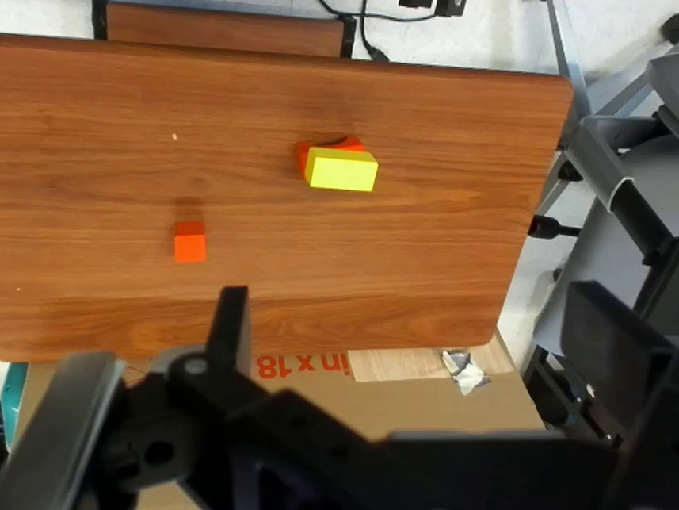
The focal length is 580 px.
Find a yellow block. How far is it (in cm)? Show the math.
Position in the image: (337, 169)
Opposite edges: (306, 166), (376, 171)
Span in the image = √((376 − 306)² + (171 − 166)²) = 70 px
Physical span ≈ 6.7 cm
Distance from the camera = focal length × physical span / span in the image = 580 × 6.7 / 70 = 55.5 cm
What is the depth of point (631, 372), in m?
0.129
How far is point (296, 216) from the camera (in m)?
0.611
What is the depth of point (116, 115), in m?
0.525
